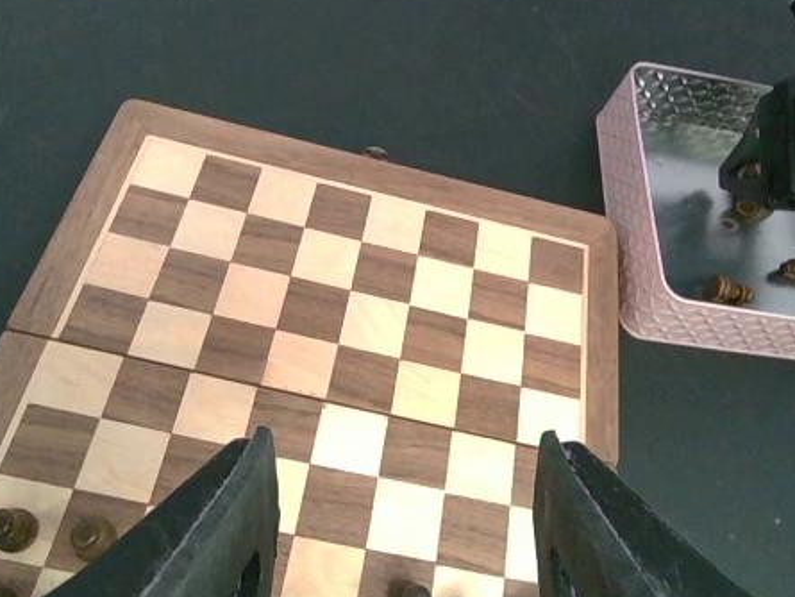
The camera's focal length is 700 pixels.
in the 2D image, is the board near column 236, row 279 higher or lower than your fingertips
Higher.
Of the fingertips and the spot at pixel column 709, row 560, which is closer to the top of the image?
The fingertips.
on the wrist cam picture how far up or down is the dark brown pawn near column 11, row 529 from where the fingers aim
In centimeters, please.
Down by 14.1 centimeters.
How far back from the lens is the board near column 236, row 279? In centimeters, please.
34.3 centimeters.
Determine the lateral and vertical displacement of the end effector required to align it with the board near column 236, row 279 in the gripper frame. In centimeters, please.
Left by 8.6 centimeters, down by 9.6 centimeters.
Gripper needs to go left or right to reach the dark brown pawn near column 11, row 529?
Left.
